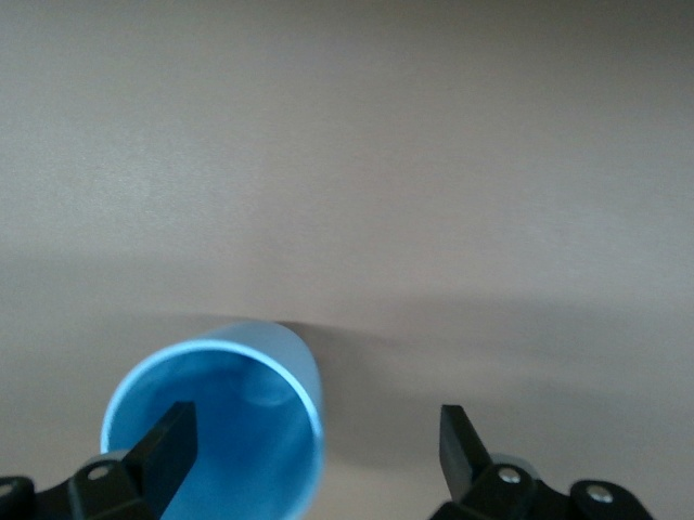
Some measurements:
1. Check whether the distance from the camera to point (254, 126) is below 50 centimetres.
Yes.
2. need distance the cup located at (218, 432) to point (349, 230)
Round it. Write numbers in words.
Thirteen centimetres.
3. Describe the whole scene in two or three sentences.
A blue cup with its open end facing the camera rests on a plain, light grey-beige surface. Two black gripper fingers with silver screws reach in from the bottom of the view, the left one overlapping the cup's opening. Soft shadows fall to the right of the cup, and the rest of the surface is empty.
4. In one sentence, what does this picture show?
It shows a blue cup on a bare, pale surface, with the two black fingers of an open gripper at the bottom of the view.
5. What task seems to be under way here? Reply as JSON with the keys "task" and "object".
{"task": "apparently grasping or releasing a cup with an open gripper", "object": "blue cup"}
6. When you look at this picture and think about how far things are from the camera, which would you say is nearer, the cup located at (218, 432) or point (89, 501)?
Point (89, 501).
